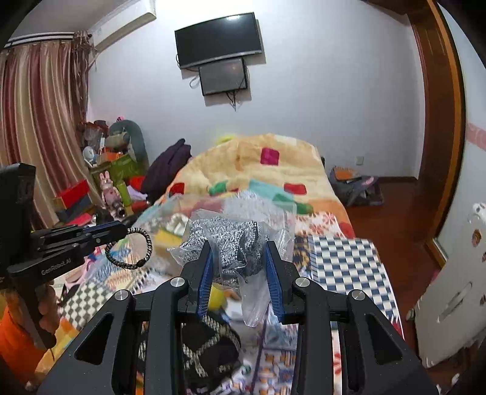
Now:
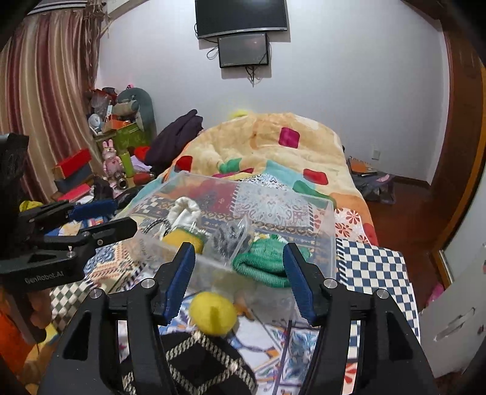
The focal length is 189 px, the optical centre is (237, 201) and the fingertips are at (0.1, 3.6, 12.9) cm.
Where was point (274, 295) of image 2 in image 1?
[255, 283]
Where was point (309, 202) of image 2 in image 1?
[285, 210]
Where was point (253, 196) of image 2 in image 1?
[236, 209]
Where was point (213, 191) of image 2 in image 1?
[203, 209]
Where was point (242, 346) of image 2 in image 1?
[230, 319]
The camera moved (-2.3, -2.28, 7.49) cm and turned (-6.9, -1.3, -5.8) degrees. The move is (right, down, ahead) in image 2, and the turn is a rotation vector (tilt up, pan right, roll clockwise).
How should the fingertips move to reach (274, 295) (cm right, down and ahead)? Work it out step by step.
In image 1: (255, 283)
Lens distortion: too large to triangulate
Depth ≈ 15.3 cm
Right of the camera ≈ 3.3 cm
Down from the camera ≈ 8.5 cm
From the fingertips = (right, down, depth) − fingertips = (3.3, 8.5, 15.3) − (0.1, 3.6, 12.9) = (3.2, 4.9, 2.4) cm
If I closed now, would that point be between the fingertips? no
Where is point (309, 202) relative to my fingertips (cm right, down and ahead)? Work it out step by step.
In image 1: (285, 210)
Lens distortion: too large to triangulate
Depth ≈ 27.1 cm
Right of the camera ≈ 10.9 cm
Down from the camera ≈ 0.2 cm
From the fingertips = (right, down, depth) − fingertips = (10.9, 0.2, 27.1) − (0.1, 3.6, 12.9) = (10.8, -3.4, 14.2) cm
If I closed now, would that point be between the fingertips? no
